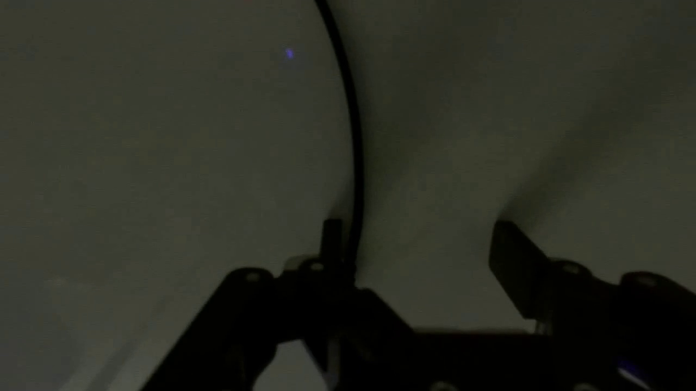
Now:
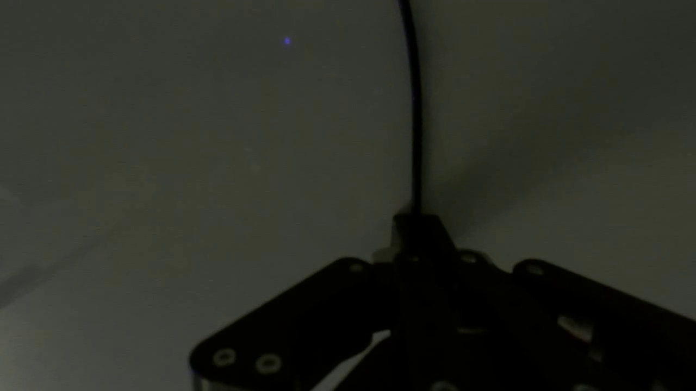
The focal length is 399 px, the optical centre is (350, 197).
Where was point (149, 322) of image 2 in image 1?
[127, 304]
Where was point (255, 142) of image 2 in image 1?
[130, 62]
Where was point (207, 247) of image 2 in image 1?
[142, 201]
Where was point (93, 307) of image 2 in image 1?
[68, 308]
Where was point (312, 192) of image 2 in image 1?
[214, 95]
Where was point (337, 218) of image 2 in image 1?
[254, 113]
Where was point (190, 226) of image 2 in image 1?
[114, 184]
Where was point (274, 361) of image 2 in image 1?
on the gripper
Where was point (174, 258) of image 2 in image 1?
[116, 225]
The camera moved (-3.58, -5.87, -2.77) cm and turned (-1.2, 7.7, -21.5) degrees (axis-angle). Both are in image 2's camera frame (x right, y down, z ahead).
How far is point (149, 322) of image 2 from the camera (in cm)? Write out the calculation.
In image 1: (127, 304)
Lens distortion: small
Corrected for the turn = (127, 304) rotated by (1.2, -7.7, 21.5) degrees = (27, 197)
Parallax in y = 197 − 322 = -125 px
Pixels from centre = 197 − 197 = 0 px
Depth = (focal length × move down − pixels from centre × move ahead) / parallax = (399 × (-5.87) − 0 × (-2.77)) / (-125) = (-2342.13 − 0) / (-125) = -2342.13 / (-125) = 18.7 cm
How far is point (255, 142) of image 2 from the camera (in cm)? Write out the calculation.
In image 1: (130, 62)
Lens distortion: small
Corrected for the turn = (130, 62) rotated by (1.2, -7.7, 21.5) degrees = (128, -47)
Parallax in y = -47 − 142 = -189 px
Pixels from centre = -47 − 197 = -244 px
Depth = (focal length × move down − pixels from centre × move ahead) / parallax = (399 × (-5.87) − (-244) × (-2.77)) / (-189) = (-2342.13 − 675.88) / (-189) = -3018.01 / (-189) = 16.0 cm
